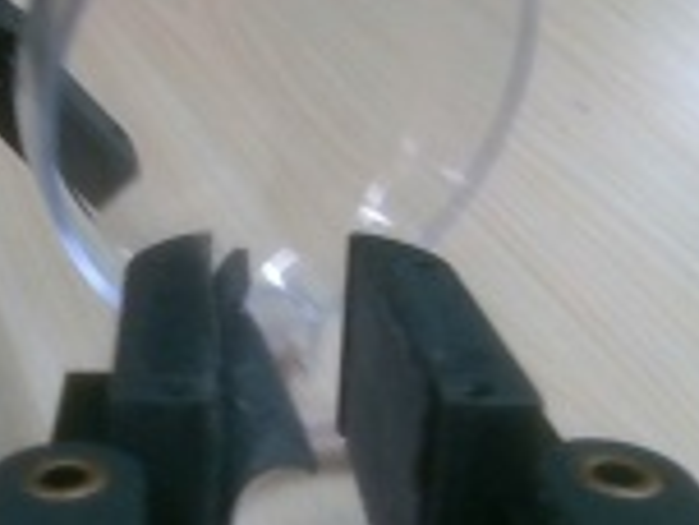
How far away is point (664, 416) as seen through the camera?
1.062ft

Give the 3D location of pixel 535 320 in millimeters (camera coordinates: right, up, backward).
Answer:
(59, -19, -344)

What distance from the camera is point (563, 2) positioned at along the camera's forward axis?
541 mm

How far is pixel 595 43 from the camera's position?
0.512m

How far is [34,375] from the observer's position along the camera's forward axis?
271 millimetres

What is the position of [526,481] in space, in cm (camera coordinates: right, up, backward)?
(1.2, -1.5, -7.2)

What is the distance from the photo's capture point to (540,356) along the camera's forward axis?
12.98 inches

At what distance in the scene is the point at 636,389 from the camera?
13.00 inches

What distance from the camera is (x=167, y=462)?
0.225 feet

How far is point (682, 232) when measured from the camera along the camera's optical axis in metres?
0.405

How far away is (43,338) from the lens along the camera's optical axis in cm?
28.2
